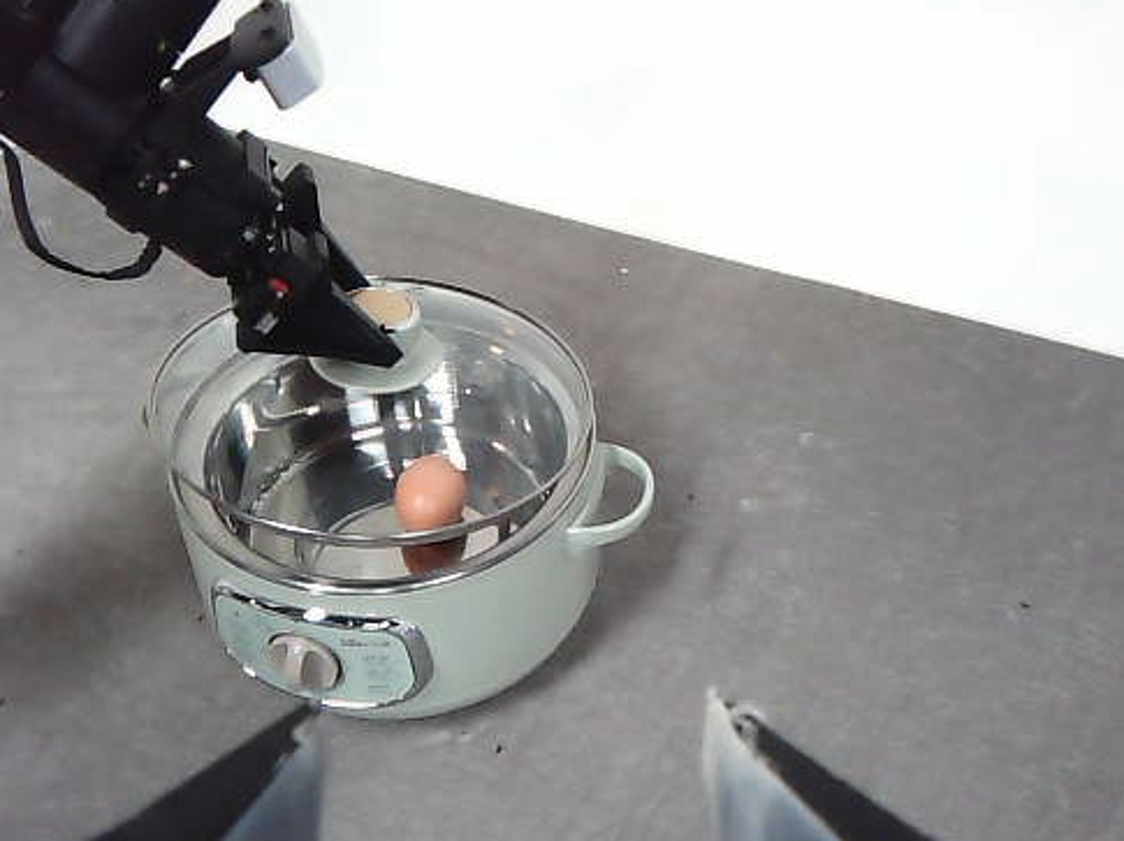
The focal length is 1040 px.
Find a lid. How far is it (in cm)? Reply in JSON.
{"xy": [381, 418], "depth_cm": 65.3}
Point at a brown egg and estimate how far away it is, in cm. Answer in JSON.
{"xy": [429, 492], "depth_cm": 62.1}
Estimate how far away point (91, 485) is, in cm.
73.5
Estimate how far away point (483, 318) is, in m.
0.628
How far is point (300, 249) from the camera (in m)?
0.506
